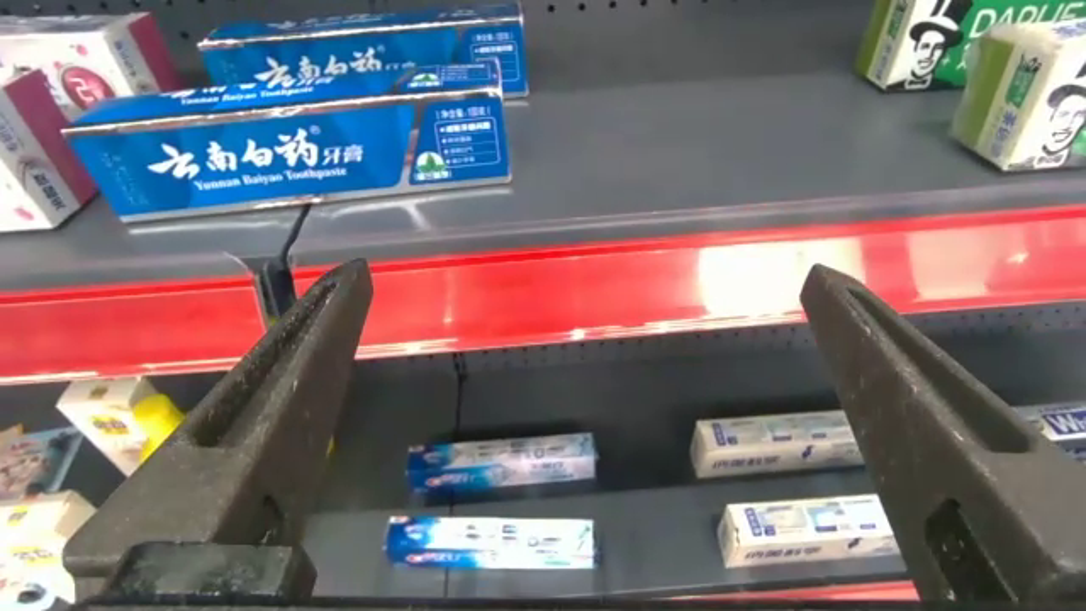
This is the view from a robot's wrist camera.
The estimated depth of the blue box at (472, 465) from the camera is 611 mm.
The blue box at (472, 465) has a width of 50 mm.
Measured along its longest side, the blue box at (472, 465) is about 210 mm.
